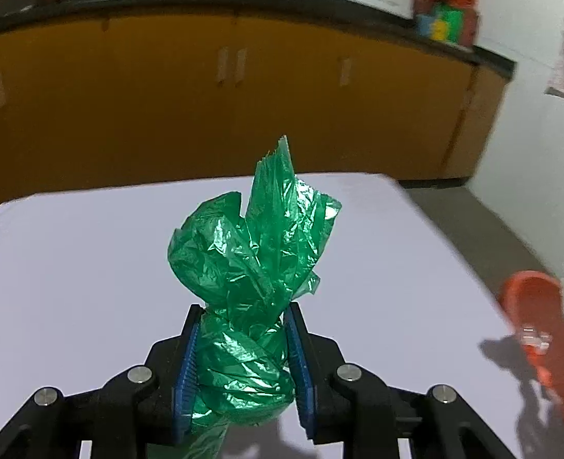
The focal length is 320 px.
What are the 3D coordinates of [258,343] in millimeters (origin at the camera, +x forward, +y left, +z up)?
(99, 7, -37)

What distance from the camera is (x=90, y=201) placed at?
346 mm

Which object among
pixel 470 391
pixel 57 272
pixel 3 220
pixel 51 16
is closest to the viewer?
pixel 470 391

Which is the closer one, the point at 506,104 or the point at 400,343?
the point at 400,343

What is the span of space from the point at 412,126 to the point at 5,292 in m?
1.496

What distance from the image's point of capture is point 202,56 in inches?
33.50

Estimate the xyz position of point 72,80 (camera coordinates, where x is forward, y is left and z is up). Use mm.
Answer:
(727, 613, 456)

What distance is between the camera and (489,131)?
4.996 ft

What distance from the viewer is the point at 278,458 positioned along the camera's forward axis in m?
0.177

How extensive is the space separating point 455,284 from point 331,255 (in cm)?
15.3

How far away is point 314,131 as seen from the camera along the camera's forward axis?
1.172m

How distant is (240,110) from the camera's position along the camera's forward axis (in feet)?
3.327

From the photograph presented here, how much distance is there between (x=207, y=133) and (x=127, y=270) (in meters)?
0.839

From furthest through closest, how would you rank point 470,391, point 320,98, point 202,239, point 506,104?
1. point 506,104
2. point 320,98
3. point 470,391
4. point 202,239

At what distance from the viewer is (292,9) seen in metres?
0.841

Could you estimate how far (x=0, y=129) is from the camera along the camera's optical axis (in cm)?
68.9

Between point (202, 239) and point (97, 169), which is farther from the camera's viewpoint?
point (97, 169)

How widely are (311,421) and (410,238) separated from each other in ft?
1.159

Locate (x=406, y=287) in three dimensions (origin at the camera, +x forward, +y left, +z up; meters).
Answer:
(0.319, -0.134, -0.061)

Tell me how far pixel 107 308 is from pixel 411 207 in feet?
1.306

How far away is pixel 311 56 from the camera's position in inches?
38.20

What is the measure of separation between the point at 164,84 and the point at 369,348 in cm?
92.5

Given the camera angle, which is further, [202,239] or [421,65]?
[421,65]
